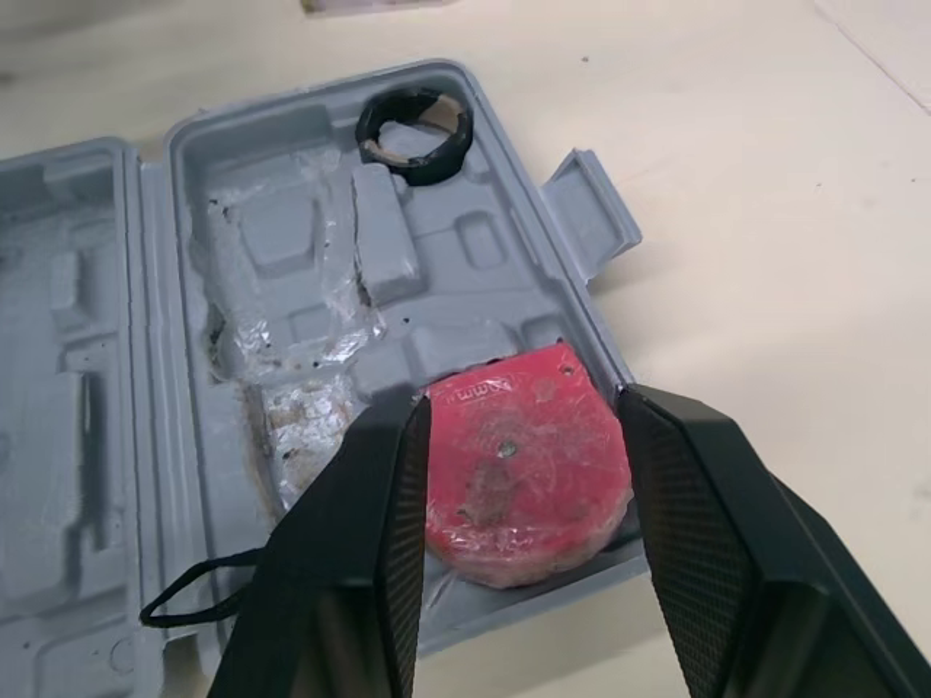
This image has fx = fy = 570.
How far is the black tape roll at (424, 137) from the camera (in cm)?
22.8
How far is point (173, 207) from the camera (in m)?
0.201
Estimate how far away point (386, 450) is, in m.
0.073
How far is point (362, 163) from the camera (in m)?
0.228
